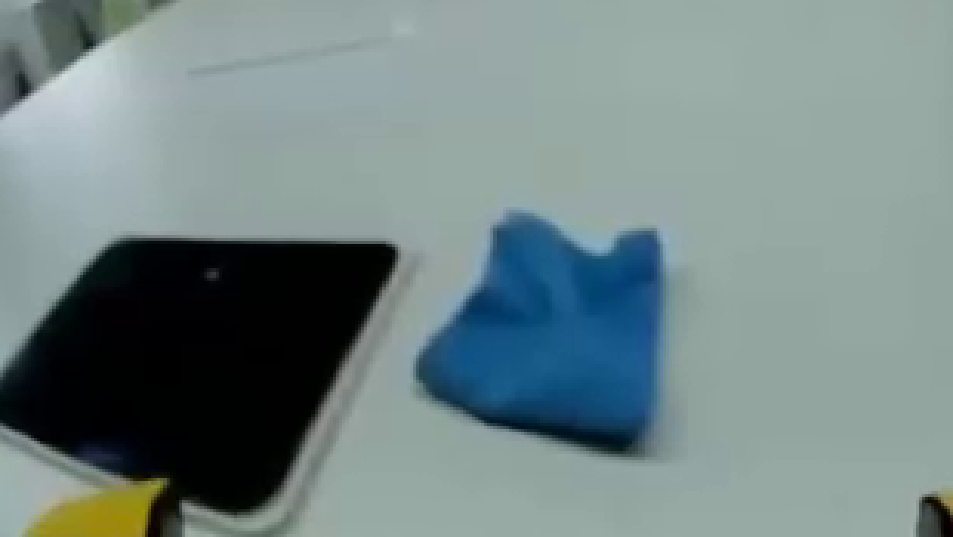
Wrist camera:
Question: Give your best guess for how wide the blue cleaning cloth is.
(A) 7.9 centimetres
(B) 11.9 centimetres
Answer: A

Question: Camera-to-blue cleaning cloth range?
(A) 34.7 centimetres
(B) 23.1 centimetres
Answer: B

